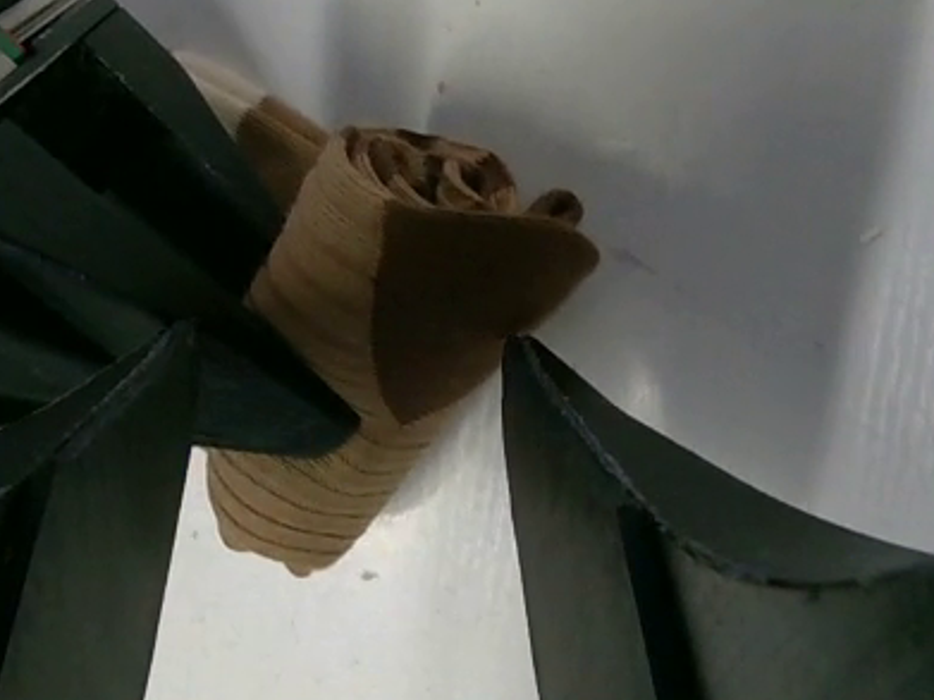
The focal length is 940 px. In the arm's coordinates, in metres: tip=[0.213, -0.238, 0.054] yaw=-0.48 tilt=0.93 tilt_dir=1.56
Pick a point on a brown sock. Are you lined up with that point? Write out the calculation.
Brown sock: at (424, 271)
Going straight down, the gripper lands at: (474, 313)
Error right in the image: about 0.010 m, ignoring height (the point only appears left of the landing spot because of the viewpoint)
Error up in the image: about 0.013 m
Image right, in the arm's axes = (cos(yaw), sin(yaw)) = (cos(-0.48), sin(-0.48)) = (0.887, -0.462)
Image up, in the arm's axes = (-sin(yaw), cos(yaw)) = (0.462, 0.887)
Move = error right * image right + error up * image up = 0.010 * (0.887, -0.462) + 0.013 * (0.462, 0.887) = (0.015, 0.007) m
New position = tip + move = (0.213, -0.238) + (0.015, 0.007) = (0.228, -0.231) m
Distance to move = sqrt(0.015^2 + 0.007^2) = 0.017 m
Lined up (within 0.02 m)? 0.017 < 0.02, so yes
